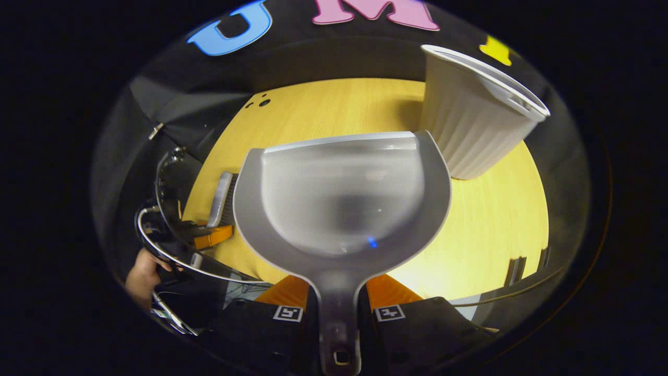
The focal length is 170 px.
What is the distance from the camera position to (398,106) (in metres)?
0.380

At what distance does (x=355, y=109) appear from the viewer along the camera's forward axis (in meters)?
0.402

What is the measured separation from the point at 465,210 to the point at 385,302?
11.00 inches

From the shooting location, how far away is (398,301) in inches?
2.72

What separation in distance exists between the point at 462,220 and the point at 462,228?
1.8 cm

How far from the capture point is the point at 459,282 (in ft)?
0.633

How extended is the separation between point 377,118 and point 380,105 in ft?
0.224

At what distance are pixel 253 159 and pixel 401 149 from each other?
0.154 m

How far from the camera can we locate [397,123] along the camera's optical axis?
35.4cm

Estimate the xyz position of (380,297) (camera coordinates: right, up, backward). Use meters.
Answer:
(0.026, -0.069, -0.076)

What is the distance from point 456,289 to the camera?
188 mm

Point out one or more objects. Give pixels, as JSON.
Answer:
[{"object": "dustpan", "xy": [342, 193]}, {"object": "ribbed white garbage bin", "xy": [470, 115]}]

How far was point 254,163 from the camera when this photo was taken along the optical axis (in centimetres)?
16.2

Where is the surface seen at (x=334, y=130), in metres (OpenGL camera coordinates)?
(-0.002, 0.170, -0.383)

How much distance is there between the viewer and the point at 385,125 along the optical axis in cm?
35.7
